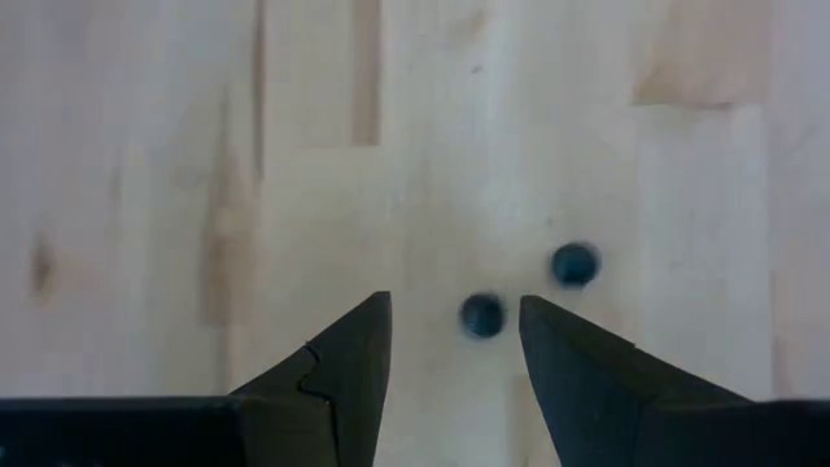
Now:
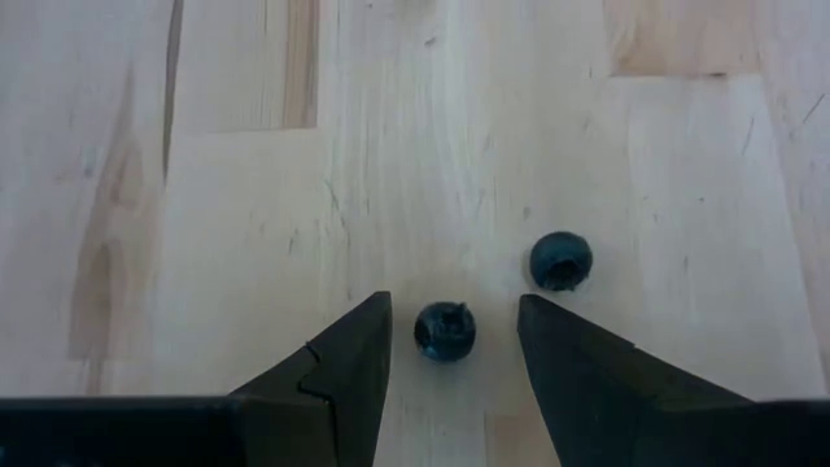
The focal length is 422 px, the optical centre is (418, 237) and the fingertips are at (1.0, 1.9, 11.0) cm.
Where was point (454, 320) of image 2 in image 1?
[492, 304]
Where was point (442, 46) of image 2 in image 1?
[486, 73]
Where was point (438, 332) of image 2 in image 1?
[480, 312]
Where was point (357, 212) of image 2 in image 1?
[413, 216]
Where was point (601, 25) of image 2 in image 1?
[625, 56]
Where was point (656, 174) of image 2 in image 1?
[660, 191]
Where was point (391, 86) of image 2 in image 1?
[441, 109]
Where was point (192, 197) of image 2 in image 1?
[282, 202]
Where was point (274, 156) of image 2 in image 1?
[347, 168]
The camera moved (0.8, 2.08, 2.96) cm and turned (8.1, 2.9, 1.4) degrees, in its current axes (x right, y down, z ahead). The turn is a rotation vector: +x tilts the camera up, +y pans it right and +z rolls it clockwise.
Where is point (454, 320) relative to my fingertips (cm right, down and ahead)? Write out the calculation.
In image 1: (492, 304)
Lens distortion: small
Corrected for the turn = (492, 304) rotated by (-8.1, -2.9, -1.4) degrees = (475, 365)
Disparity in y = 365 - 320 = 45 px
Pixels from centre = 365 - 237 = 128 px
Depth = (focal length * move down - pixels from centre * move ahead) / disparity = (422 * 2.08 - 128 * 2.96) / 45 = (877.76 - 378.88) / 45 = 498.88 / 45 = 11.1 cm
Right of the camera = (x - centre x) * depth / focal length = (454 - 418) * 11.1 / 422 = 0.9 cm
Down from the camera = (y - centre y) * depth / focal length = (320 - 237) * 11.1 / 422 = 2.2 cm
Offset = (right, down, depth) - fingertips = (0.9, 2.2, 11.1) - (1.0, 1.9, 11.0) = (-0.1, 0.3, 0.1) cm
Is that point where the fingertips would close? yes
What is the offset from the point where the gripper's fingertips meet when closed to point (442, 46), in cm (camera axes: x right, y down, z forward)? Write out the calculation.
In image 1: (486, 73)
Lens distortion: small
Corrected for the turn = (486, 73) rotated by (-8.1, -2.9, -1.4) degrees = (459, 138)
Disparity in y = 138 - 46 = 92 px
Pixels from centre = 138 - 237 = -99 px
Depth = (focal length * move down - pixels from centre * move ahead) / disparity = (422 * 2.08 - (-99) * 2.96) / 92 = (877.76 - (-293.04)) / 92 = 1170.8 / 92 = 12.7 cm
Right of the camera = (x - centre x) * depth / focal length = (442 - 418) * 12.7 / 422 = 0.7 cm
Down from the camera = (y - centre y) * depth / focal length = (46 - 237) * 12.7 / 422 = -5.7 cm
Offset = (right, down, depth) - fingertips = (0.7, -5.7, 12.7) - (1.0, 1.9, 11.0) = (-0.3, -7.6, 1.7) cm
Is that point where the fingertips would close? no
